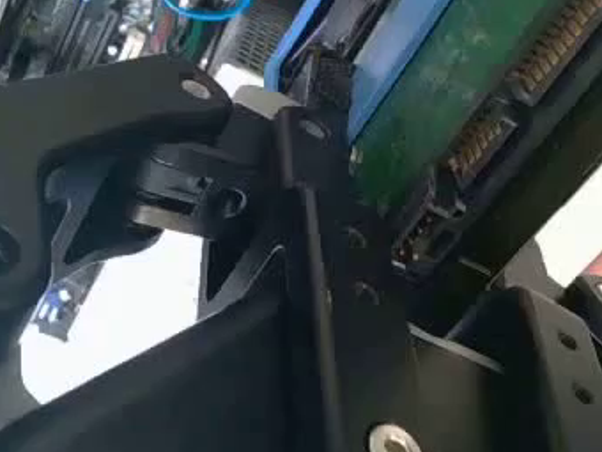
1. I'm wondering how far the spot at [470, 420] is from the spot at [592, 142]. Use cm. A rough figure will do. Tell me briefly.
The distance from the spot at [592, 142] to the spot at [470, 420] is 4 cm.
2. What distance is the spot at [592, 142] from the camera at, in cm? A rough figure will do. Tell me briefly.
Looking through the camera, the spot at [592, 142] is about 9 cm away.
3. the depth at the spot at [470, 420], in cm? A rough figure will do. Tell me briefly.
The z-distance from the camera to the spot at [470, 420] is 8 cm.
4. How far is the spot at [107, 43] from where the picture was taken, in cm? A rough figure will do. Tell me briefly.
The spot at [107, 43] is at a depth of 46 cm.
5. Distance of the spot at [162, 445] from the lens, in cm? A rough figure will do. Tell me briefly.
The distance from the camera to the spot at [162, 445] is 7 cm.
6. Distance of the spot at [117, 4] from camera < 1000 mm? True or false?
True.
